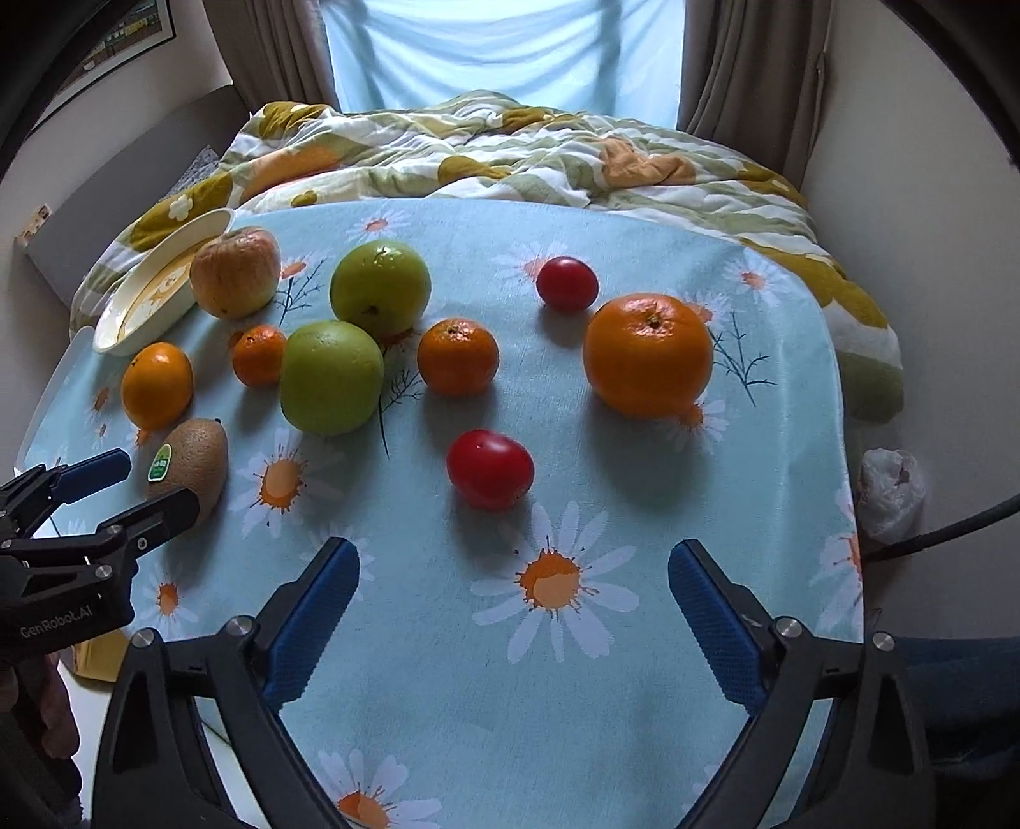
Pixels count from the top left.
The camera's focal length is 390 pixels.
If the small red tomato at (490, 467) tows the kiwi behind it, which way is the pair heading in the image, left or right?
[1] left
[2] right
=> 2
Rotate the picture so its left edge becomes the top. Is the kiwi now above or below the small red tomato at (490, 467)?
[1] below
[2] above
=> 2
